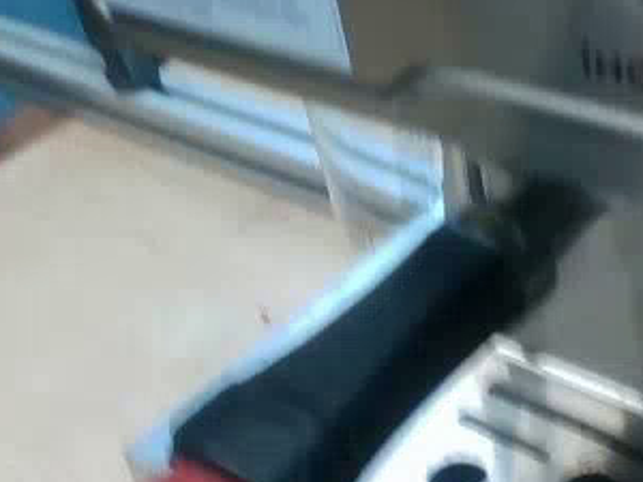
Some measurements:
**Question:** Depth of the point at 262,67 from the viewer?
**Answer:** 10.2 inches

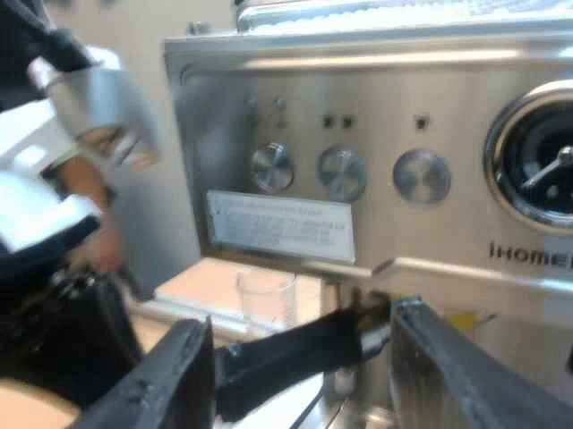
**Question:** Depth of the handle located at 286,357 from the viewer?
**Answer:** 10.3 inches

